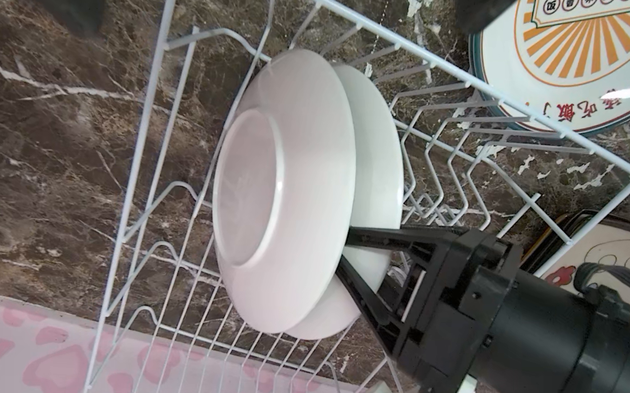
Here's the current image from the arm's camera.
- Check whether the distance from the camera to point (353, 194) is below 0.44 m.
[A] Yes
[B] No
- A
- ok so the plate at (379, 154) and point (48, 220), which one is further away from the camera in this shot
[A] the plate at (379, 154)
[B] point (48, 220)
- B
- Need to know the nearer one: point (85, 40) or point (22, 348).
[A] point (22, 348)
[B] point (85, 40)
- B
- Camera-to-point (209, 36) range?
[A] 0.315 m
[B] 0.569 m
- A
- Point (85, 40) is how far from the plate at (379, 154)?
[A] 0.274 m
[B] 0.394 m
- A
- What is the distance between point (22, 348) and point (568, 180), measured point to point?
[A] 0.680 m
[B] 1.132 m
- A
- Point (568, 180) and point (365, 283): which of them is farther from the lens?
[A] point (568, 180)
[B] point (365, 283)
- A
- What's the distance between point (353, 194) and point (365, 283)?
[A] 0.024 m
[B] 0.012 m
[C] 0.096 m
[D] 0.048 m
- D
